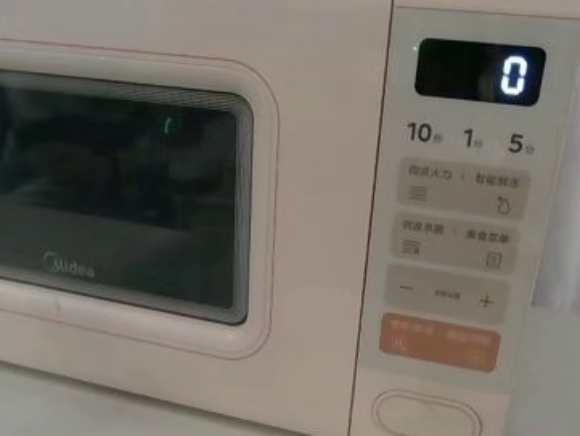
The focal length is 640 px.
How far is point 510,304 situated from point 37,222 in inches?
10.52

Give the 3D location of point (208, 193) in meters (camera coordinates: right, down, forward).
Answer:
(-0.042, -0.012, 0.335)

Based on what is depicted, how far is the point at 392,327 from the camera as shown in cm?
31.5

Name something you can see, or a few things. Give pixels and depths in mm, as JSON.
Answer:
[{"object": "button", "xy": [428, 414], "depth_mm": 322}]

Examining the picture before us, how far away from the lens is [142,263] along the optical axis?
36.2 cm

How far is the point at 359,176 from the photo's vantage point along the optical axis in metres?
0.30

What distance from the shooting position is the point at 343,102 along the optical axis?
0.29 meters

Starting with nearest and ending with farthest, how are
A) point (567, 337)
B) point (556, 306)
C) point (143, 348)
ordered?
point (143, 348) → point (567, 337) → point (556, 306)

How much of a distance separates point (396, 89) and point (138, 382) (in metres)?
0.23

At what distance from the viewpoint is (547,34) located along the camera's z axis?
0.852 feet

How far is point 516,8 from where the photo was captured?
262 millimetres

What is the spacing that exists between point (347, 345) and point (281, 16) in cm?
16.3

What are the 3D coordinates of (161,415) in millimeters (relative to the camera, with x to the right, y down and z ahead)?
(-78, 121, 381)

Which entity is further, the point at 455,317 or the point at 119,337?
the point at 119,337

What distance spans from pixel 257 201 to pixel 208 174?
30 mm

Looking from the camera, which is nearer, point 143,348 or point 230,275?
point 230,275

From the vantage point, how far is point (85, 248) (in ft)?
1.22

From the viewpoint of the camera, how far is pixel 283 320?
337mm
